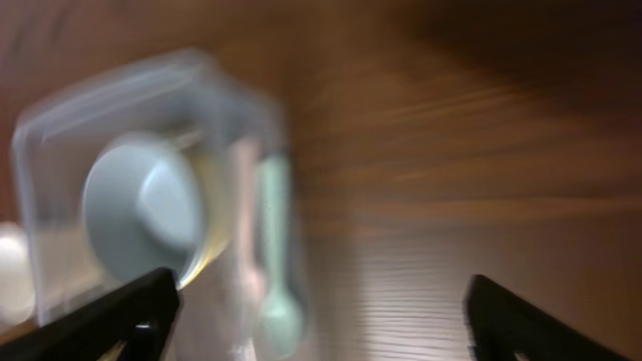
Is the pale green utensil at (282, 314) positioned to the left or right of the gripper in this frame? For the pale green utensil at (282, 314), it's left.
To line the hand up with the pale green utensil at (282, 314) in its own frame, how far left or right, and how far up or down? It's 1.2 inches to the left and 5.7 inches down in the gripper's frame.
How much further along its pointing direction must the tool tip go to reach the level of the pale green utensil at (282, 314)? Roughly 5.1 inches ahead of the tips.
